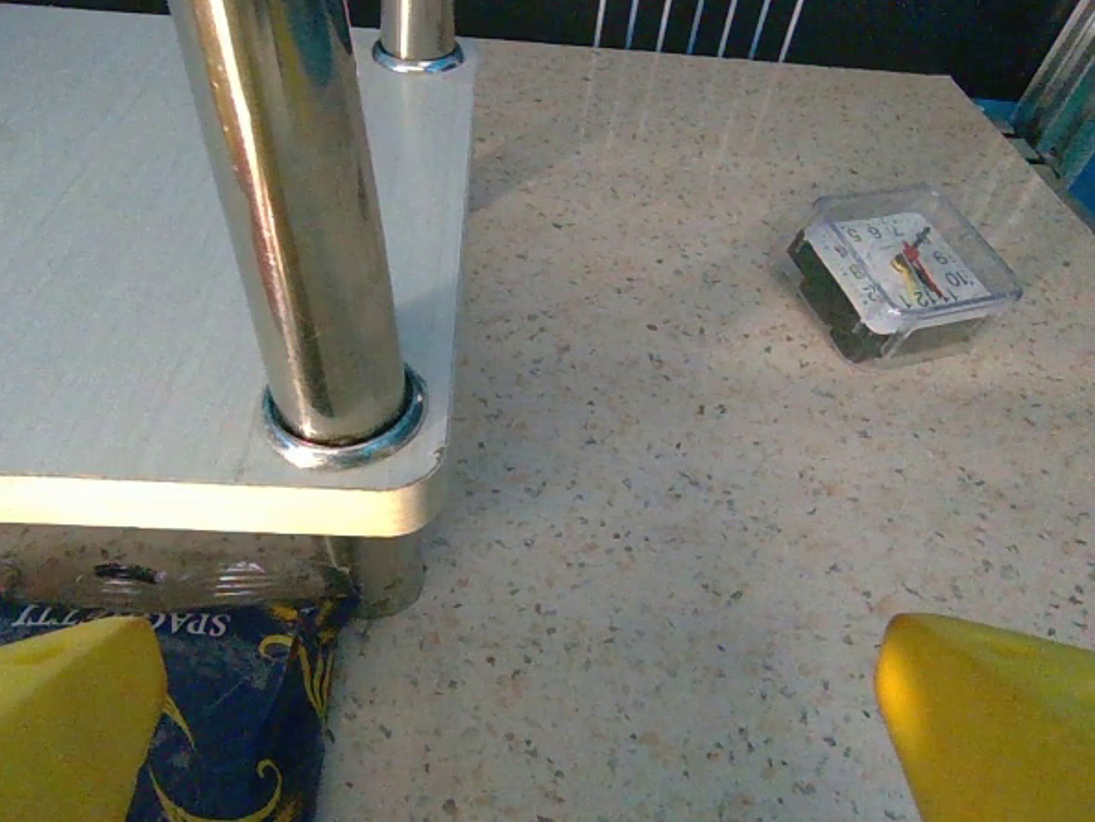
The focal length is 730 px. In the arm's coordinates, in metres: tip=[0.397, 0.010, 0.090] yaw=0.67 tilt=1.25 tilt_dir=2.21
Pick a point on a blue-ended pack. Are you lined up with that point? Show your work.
Blue-ended pack: at (235, 752)
Going straight down, the gripper lands at: (486, 820)
Error right in the picture ≈ -0.051 m
Error up in the picture ≈ 0.007 m
Picture right, in the arm's axes = (cos(yaw), sin(yaw)) = (cos(0.67), sin(0.67)) = (0.784, 0.621)
Picture up, in the arm's axes = (-sin(yaw), cos(yaw)) = (-0.621, 0.784)
Move = error right * picture right + error up * picture up = -0.051 * (0.784, 0.621) + 0.007 * (-0.621, 0.784) = (-0.044, -0.026) m
New position = tip + move = (0.397, 0.010) + (-0.044, -0.026) = (0.353, -0.016) m
Distance to move = sqrt((-0.044)^2 + (-0.026)^2) = 0.051 m
Lined up (within 0.02 m)? 0.051 >= 0.02, so no
